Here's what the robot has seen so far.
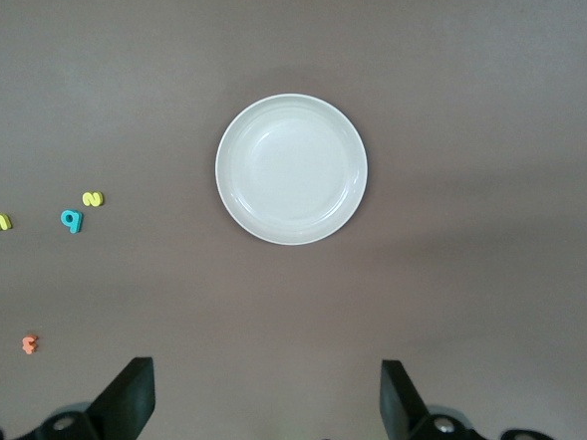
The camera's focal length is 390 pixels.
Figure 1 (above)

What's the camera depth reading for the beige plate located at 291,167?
0.53 metres
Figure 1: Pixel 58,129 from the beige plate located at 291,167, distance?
0.32 metres
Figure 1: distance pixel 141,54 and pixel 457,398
0.69 metres
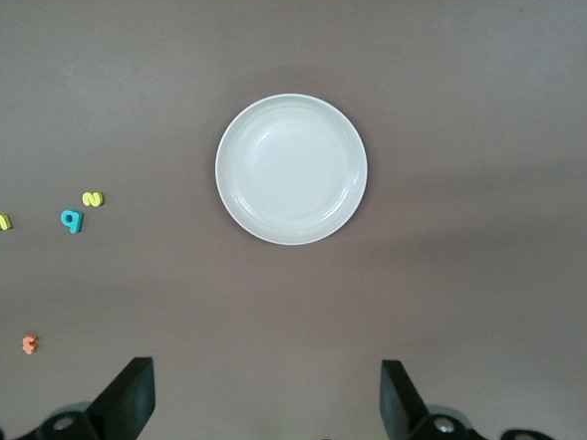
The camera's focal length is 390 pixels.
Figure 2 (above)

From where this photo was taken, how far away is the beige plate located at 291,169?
0.53 metres
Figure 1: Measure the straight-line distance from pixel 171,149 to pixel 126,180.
0.08 metres
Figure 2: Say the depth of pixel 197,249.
0.56 metres
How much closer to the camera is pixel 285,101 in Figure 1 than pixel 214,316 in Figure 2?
0.10 metres
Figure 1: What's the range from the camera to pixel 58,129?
0.52 metres
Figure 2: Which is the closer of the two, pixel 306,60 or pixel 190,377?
Pixel 306,60
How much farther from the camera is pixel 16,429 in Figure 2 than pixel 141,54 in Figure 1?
0.15 metres
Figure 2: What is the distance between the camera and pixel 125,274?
0.57 metres
